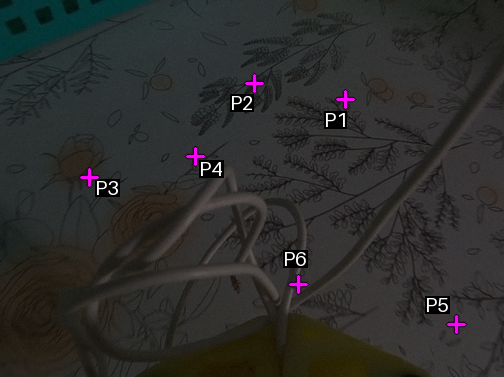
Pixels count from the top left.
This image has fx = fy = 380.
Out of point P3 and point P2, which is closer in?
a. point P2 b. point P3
b. point P3

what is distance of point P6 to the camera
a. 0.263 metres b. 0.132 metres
b. 0.132 metres

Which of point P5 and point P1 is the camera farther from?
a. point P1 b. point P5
a. point P1

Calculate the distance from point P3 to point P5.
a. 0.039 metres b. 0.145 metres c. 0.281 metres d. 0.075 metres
b. 0.145 metres

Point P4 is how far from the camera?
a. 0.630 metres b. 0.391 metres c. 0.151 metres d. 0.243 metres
c. 0.151 metres

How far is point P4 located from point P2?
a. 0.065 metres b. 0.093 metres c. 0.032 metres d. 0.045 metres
d. 0.045 metres

